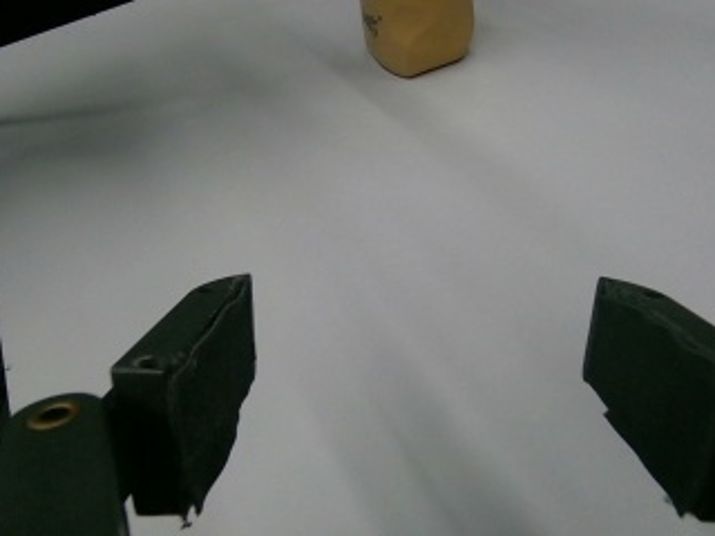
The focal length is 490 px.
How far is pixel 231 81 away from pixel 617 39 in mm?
272

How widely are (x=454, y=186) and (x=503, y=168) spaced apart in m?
0.03

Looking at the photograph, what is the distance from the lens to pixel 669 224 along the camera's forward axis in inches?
8.33

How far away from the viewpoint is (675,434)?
7.5 centimetres

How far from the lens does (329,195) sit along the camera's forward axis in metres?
0.27

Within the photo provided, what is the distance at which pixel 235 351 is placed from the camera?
88 millimetres

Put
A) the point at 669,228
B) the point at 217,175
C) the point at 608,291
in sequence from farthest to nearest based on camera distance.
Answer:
the point at 217,175 → the point at 669,228 → the point at 608,291

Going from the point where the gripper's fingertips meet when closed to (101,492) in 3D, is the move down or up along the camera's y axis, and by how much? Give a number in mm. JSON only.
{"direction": "down", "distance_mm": 17}

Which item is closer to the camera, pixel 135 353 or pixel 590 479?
pixel 135 353

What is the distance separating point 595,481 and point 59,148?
0.39m

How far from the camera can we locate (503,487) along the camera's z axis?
16.2 cm

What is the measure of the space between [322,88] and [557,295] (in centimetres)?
22.3

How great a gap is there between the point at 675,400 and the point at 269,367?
0.16 metres

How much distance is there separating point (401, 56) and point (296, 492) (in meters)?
0.27

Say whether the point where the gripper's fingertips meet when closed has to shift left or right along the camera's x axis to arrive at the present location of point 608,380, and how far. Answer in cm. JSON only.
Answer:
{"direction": "right", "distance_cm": 3.6}

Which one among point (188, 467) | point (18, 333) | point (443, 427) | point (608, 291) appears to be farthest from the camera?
point (18, 333)

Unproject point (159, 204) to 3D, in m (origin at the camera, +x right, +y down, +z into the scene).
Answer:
(-0.119, -0.039, 0.297)

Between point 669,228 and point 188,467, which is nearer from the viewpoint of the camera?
point 188,467

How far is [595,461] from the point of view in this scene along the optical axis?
0.16 m

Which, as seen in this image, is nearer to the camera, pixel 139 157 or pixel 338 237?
pixel 338 237

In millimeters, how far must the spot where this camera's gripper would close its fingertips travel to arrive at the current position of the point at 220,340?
47

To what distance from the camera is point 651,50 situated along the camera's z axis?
0.956 feet

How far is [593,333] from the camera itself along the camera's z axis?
0.10 metres

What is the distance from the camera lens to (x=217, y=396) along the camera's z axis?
80mm

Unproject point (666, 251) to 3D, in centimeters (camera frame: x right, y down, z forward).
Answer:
(13.3, -0.7, 20.4)

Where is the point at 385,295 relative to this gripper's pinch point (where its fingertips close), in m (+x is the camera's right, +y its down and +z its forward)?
(0.001, 0.006, 0.109)

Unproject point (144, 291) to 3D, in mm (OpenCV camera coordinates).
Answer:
(-110, 12, 254)
